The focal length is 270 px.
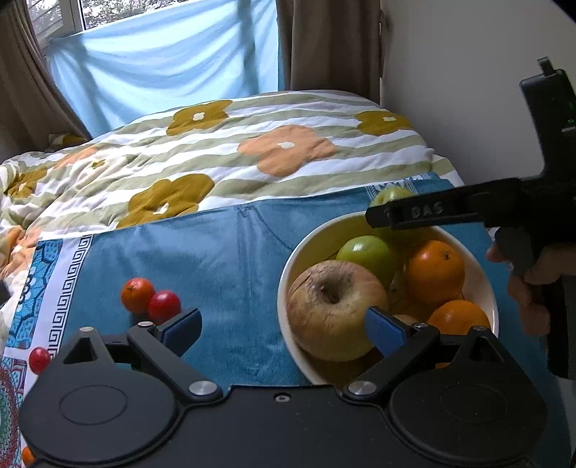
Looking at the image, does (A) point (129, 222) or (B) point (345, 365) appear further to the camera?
(A) point (129, 222)

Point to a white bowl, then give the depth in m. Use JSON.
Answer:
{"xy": [486, 284], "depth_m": 0.200}

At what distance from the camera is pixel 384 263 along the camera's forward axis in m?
0.20

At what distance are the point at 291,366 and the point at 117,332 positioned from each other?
17.7cm

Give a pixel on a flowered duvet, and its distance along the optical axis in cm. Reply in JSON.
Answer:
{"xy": [251, 150], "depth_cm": 77.7}

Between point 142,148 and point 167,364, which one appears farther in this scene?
point 142,148

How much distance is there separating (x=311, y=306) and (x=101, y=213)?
2.496 ft

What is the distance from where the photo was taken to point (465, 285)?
0.22 meters

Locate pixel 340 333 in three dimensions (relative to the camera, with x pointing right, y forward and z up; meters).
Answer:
(0.033, 0.156, -0.060)

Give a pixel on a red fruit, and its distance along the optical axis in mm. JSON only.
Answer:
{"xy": [164, 306], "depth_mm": 217}

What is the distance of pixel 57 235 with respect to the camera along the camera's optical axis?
613mm

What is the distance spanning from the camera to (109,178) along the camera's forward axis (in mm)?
763

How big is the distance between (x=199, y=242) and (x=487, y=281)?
1.004ft

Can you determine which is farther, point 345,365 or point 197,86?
point 197,86

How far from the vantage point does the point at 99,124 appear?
1.22m

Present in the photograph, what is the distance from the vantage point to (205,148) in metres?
0.81

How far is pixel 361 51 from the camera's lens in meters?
1.12

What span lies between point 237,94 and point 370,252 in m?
1.45

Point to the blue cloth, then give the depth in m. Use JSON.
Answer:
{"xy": [222, 258], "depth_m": 0.278}

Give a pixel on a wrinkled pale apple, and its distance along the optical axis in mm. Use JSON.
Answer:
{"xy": [327, 306], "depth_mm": 166}

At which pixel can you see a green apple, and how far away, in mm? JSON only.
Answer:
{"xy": [367, 253], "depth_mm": 208}

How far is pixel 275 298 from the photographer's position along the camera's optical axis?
0.797ft

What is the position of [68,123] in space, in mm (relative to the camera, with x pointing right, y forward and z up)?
(-1266, 1078, 667)
